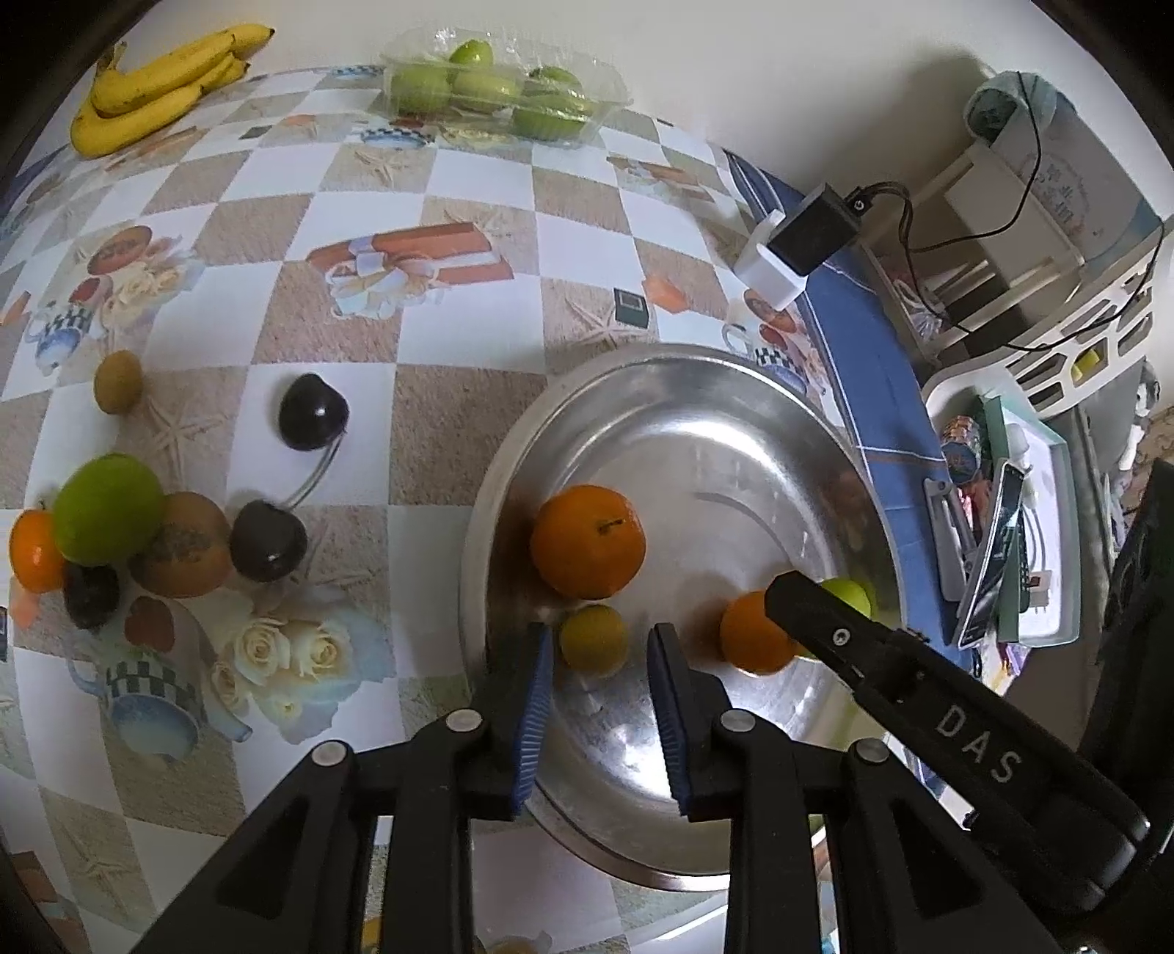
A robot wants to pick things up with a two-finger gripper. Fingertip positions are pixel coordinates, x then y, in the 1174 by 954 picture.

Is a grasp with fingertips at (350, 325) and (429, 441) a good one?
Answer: No

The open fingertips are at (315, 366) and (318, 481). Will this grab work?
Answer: Yes

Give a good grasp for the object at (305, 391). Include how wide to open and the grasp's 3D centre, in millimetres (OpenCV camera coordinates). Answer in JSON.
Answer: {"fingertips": [[258, 450], [373, 401]], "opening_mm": 50, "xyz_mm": [-105, -35, 144]}

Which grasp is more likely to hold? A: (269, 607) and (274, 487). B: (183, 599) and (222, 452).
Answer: A

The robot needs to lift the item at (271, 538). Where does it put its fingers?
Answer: [[238, 608], [311, 492]]

